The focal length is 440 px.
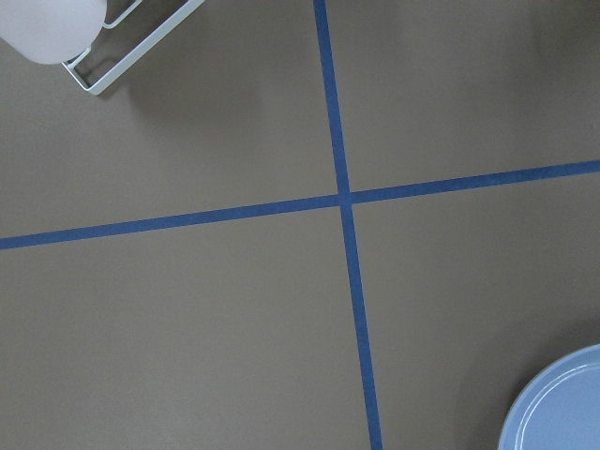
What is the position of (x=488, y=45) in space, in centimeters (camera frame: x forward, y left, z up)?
(35.5, -15.4, 14.9)

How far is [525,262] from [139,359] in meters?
0.338

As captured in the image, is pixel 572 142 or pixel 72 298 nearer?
pixel 572 142

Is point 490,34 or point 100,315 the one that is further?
point 100,315

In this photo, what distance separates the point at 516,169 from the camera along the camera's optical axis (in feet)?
1.165

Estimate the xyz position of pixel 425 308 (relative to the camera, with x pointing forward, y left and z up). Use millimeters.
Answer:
(363, -104, -68)

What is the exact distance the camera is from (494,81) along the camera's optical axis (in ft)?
1.165

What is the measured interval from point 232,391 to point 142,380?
0.265 ft

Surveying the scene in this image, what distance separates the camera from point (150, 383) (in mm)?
383

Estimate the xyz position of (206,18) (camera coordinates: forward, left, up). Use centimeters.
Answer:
(37.3, 8.0, 17.9)

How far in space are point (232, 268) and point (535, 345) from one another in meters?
0.259

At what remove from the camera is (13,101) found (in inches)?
15.28

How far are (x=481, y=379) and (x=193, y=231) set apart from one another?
0.272 metres

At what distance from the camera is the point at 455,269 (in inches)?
14.19

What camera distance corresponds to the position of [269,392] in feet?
1.230

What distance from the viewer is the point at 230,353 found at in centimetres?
37.7

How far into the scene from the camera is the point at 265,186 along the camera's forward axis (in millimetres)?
372

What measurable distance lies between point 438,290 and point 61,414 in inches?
13.80

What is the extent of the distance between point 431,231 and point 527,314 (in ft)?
0.338

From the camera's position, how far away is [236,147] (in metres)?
0.373

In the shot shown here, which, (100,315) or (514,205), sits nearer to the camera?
(514,205)
